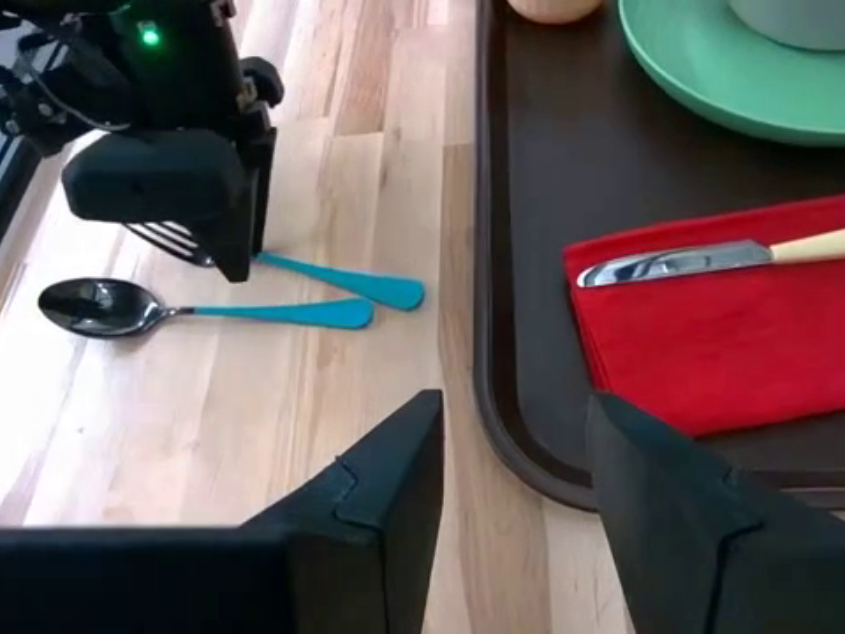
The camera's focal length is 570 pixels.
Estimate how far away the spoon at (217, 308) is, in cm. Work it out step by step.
Real size ~ 19.6 cm
Edge pixels: (39, 308), (372, 308)
Size in pixels = 372 - 39 = 333 px
Distance from the camera = focal length * real size / size in pixels = 570 * 19.6 / 333 = 33.5 cm
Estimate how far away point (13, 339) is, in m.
0.355
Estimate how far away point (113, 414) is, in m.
0.321
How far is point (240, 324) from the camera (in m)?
0.341
